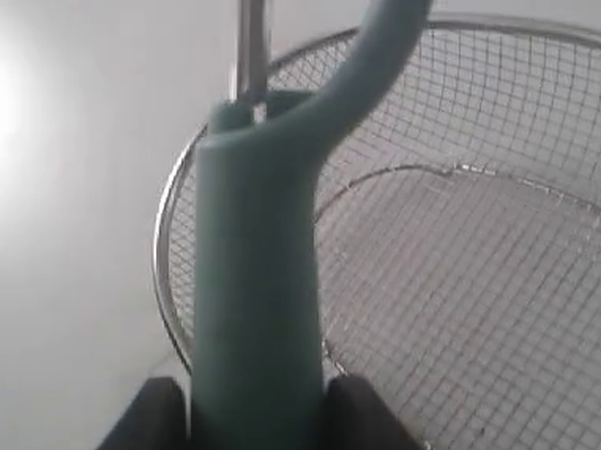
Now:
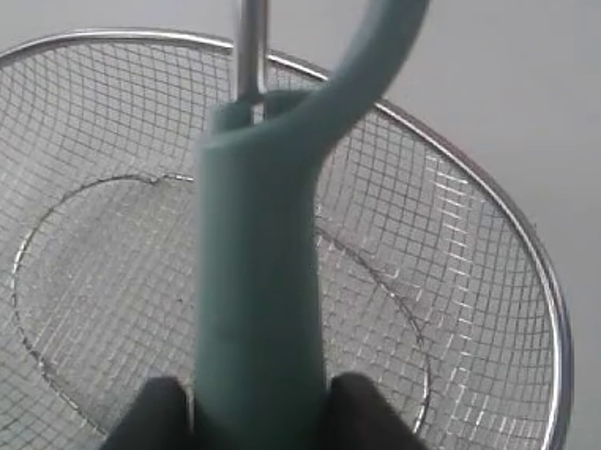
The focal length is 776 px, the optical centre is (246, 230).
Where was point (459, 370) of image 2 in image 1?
out of view
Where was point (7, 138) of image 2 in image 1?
hidden
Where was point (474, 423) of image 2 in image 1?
out of view
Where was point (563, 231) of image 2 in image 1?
out of view
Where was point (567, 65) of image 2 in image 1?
out of view
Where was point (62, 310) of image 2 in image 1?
[345, 295]
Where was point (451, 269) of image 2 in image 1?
out of view
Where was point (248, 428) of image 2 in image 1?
moved
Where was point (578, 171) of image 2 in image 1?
out of view
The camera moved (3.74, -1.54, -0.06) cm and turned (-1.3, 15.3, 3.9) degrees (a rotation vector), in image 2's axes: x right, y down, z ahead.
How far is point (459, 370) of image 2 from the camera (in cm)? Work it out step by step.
In image 1: out of view, so can't triangulate
Depth ~ 30.7 cm
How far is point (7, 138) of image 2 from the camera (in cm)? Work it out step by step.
In image 1: hidden, so can't triangulate
Depth ~ 39.0 cm
